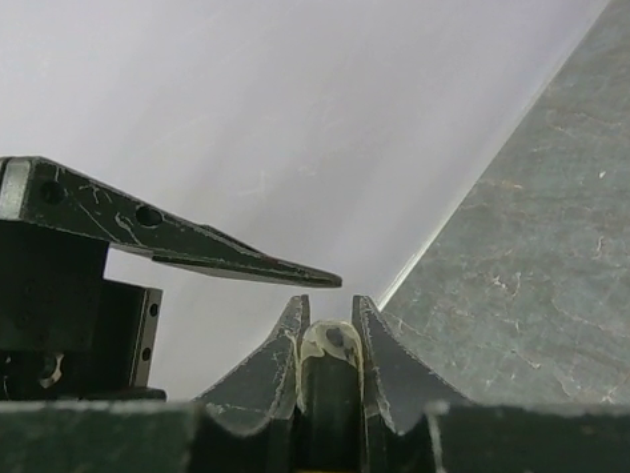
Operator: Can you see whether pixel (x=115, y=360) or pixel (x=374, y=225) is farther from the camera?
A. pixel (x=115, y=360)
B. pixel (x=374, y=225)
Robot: B
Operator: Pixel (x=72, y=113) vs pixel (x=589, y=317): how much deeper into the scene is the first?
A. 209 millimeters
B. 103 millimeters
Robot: B
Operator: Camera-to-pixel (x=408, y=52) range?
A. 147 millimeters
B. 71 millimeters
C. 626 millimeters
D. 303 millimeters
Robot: C
